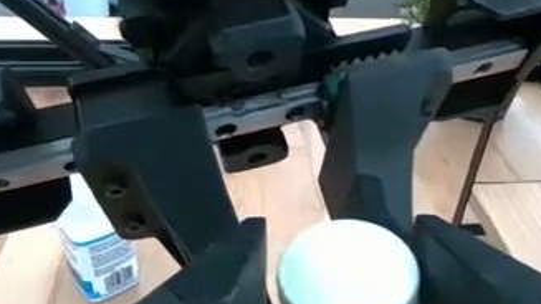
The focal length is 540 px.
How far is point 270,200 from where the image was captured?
17.14 inches

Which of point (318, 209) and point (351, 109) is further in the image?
point (318, 209)

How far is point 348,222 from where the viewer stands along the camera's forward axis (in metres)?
0.109

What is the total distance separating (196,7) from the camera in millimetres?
135

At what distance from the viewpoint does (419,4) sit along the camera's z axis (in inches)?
18.61

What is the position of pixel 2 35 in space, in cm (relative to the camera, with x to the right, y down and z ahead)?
(-31.2, -13.6, 62.8)

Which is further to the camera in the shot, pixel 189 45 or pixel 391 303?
pixel 189 45

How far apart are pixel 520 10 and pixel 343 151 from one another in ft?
0.193

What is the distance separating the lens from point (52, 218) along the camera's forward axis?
0.164 meters

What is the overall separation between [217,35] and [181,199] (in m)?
0.041

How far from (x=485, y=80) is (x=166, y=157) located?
0.104 meters

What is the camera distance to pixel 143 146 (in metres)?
0.121

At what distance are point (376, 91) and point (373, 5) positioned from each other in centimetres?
280.9

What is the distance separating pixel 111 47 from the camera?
578 mm

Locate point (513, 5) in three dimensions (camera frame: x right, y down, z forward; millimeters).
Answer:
(64, -38, 137)

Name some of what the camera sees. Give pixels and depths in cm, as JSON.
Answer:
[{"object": "white cap", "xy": [349, 278], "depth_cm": 10.1}]

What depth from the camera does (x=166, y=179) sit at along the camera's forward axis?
122 millimetres

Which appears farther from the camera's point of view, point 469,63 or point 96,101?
point 469,63
